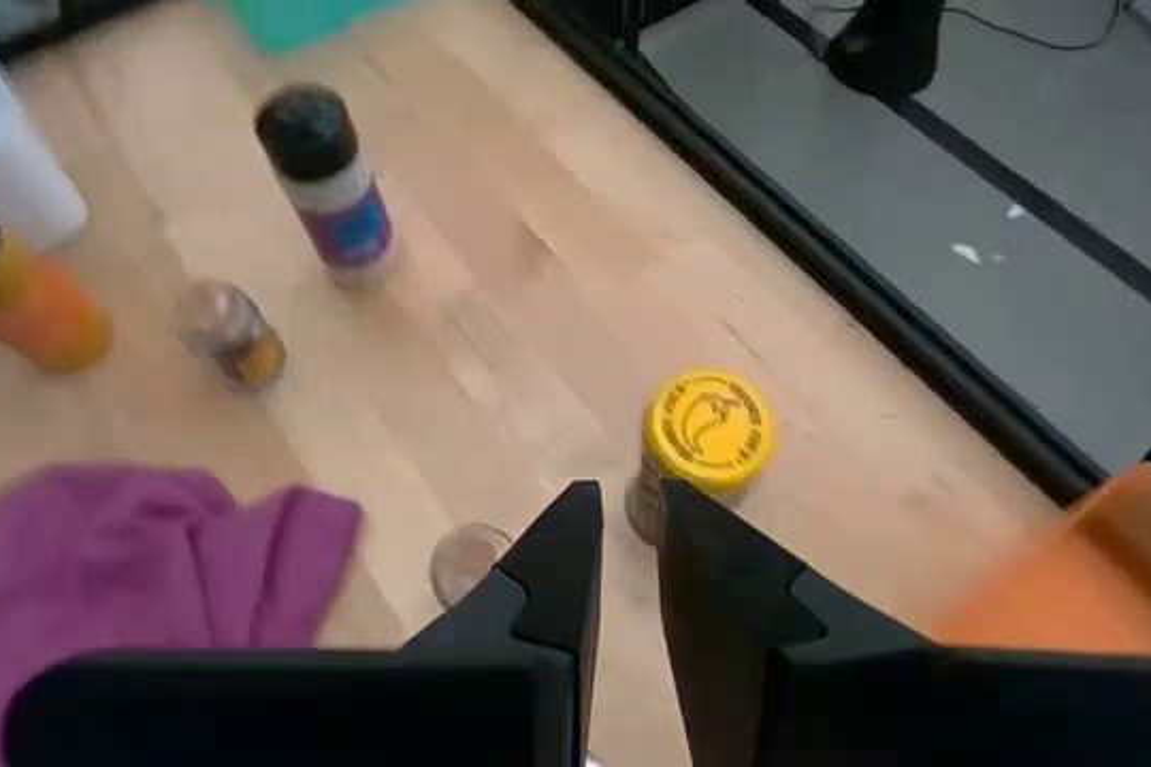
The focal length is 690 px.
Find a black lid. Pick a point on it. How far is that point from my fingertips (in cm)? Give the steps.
Where the fingertips would meet: at (629, 505), depth ≈ 10.9 cm
Black lid: at (303, 126), depth ≈ 32.0 cm
Forward = object depth - fingertip depth = 32.0 - 10.9 = 21.1 cm
Right of the fingertips ≈ -13.2 cm
Down from the fingertips ≈ -14.1 cm
Distance = √(forward² + right² + down²) = √(21.1² + (-13.2)² + (-14.1)²) = 28.6 cm
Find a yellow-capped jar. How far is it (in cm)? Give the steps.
Position in the image: (710, 429)
Edge pixels: (645, 447), (757, 474)
Apparent size = √((757 - 645)² + (474 - 447)²) = 115 px
True size ≈ 4.1 cm
Distance from the camera = focal length · true size / apparent size = 690 · 4.1 / 115 = 24.6 cm
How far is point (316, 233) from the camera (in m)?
0.37
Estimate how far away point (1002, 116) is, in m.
1.62
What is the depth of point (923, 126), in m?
1.61
